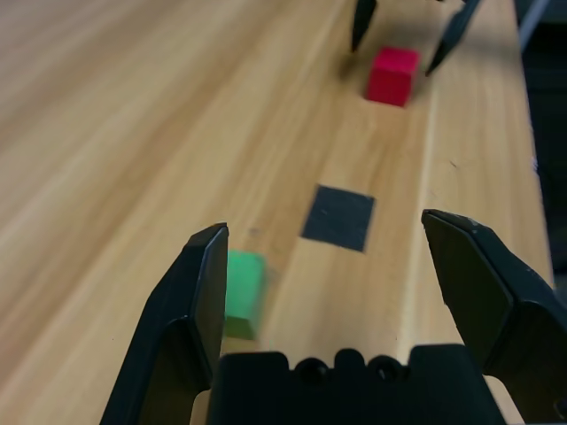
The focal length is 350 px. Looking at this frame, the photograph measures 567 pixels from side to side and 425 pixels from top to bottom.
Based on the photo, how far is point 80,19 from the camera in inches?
19.19

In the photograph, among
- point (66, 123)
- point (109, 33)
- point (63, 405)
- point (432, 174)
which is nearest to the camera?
point (63, 405)

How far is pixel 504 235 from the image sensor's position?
25.9 cm

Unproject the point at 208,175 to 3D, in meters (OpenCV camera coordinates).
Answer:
(-0.066, -0.034, 0.307)

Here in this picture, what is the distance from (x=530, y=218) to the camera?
269mm

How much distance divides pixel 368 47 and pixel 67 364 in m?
0.441

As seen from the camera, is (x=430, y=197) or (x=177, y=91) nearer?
(x=430, y=197)

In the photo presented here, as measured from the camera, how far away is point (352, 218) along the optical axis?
0.901 ft

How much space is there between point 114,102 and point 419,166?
320 millimetres

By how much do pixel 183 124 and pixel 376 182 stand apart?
19.9cm

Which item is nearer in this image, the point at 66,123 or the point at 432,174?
the point at 432,174

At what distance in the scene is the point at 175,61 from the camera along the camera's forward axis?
0.420m

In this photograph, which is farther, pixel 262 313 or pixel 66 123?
pixel 66 123

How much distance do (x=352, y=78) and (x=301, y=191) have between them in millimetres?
178

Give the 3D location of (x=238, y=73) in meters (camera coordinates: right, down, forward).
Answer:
(-0.052, -0.164, 0.404)

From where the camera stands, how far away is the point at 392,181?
296 millimetres

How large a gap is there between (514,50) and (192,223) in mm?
428

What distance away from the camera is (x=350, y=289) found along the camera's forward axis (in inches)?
9.32

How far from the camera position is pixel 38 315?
230 millimetres

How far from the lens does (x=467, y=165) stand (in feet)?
1.003

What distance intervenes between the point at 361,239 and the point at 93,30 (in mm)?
461

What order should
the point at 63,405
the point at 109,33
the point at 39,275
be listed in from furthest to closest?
1. the point at 109,33
2. the point at 39,275
3. the point at 63,405

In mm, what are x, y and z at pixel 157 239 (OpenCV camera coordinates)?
(-97, 19, 267)
